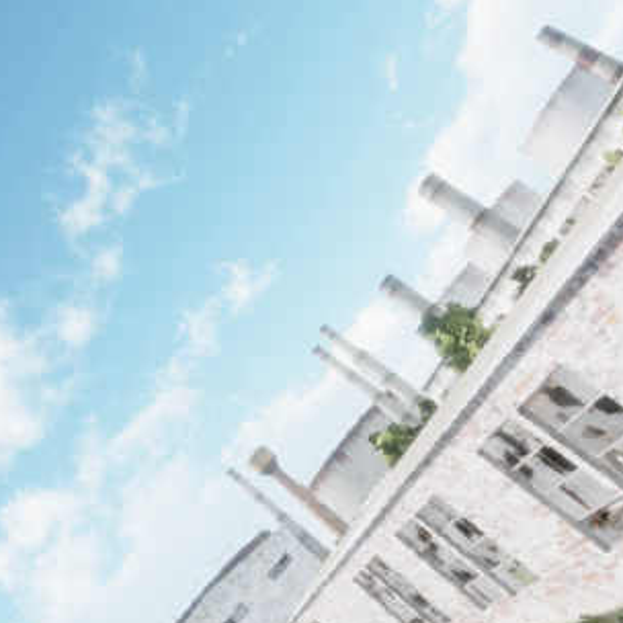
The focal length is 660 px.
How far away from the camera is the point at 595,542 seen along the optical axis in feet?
43.9

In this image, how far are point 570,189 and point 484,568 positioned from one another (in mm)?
37242

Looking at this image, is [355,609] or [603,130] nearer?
[355,609]

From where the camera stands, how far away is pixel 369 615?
24.8 metres

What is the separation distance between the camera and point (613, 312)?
9.98m

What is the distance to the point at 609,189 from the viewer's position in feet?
42.6

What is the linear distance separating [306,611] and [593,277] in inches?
1015

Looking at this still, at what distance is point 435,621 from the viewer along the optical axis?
2143cm

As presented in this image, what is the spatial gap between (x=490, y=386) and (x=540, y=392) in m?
4.58

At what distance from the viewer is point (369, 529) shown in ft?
65.6

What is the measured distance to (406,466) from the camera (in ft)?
64.9

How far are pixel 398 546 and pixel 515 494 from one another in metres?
6.36

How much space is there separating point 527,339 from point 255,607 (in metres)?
53.5

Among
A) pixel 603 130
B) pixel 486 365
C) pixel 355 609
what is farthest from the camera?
pixel 603 130

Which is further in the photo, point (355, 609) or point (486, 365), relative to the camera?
point (355, 609)

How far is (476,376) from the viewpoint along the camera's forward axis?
15.5 meters

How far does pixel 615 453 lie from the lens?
15.9m

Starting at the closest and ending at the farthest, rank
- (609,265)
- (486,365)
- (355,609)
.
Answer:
(609,265) → (486,365) → (355,609)

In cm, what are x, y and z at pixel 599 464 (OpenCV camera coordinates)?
(514, 283, 1214)

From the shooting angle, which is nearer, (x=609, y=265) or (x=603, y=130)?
(x=609, y=265)

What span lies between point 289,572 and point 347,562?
1566 inches

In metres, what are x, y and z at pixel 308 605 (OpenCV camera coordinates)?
(-0.21, 13.84, 29.54)

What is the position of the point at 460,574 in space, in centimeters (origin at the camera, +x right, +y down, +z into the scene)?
(576, 1048, 2555)
